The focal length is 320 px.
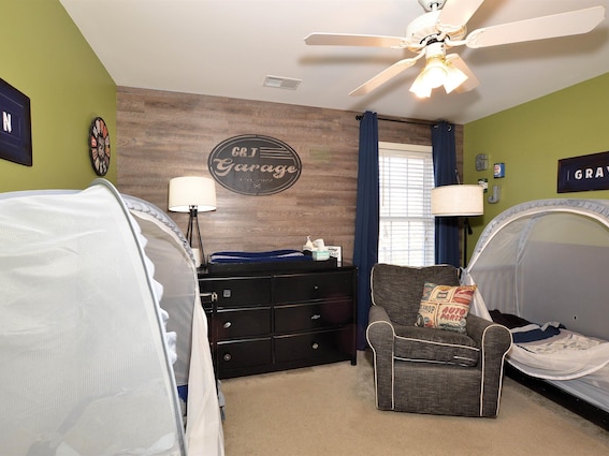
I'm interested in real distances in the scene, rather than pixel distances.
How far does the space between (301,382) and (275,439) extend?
71cm

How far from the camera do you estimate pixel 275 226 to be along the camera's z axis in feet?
11.0

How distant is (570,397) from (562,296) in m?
1.01

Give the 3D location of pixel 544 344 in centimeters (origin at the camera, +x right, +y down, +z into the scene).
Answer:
(191, 93, 257)

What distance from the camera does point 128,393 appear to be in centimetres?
81

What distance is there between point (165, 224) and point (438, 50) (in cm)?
152

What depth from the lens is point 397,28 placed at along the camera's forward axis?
2007 millimetres

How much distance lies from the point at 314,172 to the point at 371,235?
92 centimetres

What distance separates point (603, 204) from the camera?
1.95 meters

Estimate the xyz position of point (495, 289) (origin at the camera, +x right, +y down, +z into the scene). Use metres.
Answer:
(1.88, 0.60, 3.17)

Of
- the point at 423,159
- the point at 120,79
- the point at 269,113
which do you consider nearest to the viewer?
the point at 120,79

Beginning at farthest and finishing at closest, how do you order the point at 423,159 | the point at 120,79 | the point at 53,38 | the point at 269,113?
the point at 423,159, the point at 269,113, the point at 120,79, the point at 53,38

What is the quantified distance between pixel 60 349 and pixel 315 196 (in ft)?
9.46

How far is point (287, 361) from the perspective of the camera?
287cm

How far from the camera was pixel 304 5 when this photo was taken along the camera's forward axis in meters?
1.77

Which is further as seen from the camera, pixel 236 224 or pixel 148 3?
pixel 236 224

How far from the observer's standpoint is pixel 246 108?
3210mm

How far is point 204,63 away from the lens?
248cm

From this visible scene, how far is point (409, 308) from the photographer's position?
2778mm

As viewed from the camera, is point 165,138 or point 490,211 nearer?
point 165,138

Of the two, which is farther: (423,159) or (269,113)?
(423,159)

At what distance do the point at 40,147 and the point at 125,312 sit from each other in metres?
1.30

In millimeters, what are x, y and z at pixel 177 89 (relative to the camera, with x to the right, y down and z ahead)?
(-1164, -1274, 2971)
